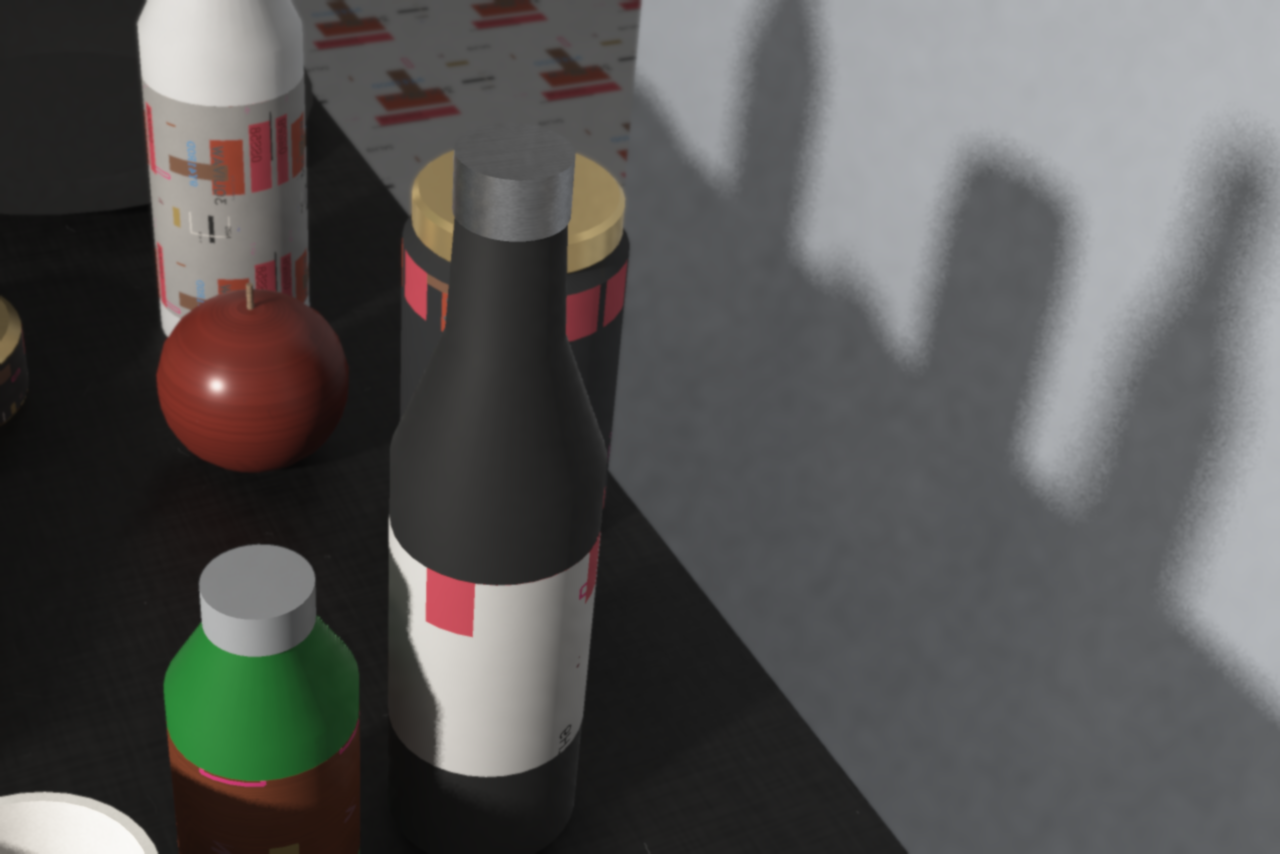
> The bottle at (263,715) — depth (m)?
about 0.48 m
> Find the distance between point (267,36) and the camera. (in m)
about 0.69 m
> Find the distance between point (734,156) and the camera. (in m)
about 1.21 m
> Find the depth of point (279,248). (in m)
about 0.74 m
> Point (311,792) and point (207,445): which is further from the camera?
point (207,445)
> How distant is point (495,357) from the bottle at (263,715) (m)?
about 0.11 m
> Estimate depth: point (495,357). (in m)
about 0.46 m
